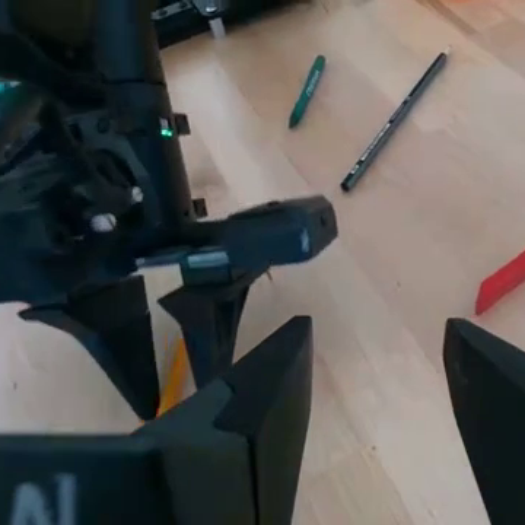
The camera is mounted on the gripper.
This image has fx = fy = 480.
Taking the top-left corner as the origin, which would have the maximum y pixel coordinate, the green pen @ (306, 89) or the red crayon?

the red crayon

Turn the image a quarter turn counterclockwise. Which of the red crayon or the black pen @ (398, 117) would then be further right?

the red crayon

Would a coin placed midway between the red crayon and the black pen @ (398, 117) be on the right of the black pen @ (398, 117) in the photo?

yes

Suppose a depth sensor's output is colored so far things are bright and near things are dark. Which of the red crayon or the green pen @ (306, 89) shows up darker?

the red crayon

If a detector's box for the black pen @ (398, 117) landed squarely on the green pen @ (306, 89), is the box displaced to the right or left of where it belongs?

left

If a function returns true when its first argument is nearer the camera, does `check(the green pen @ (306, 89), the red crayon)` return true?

no

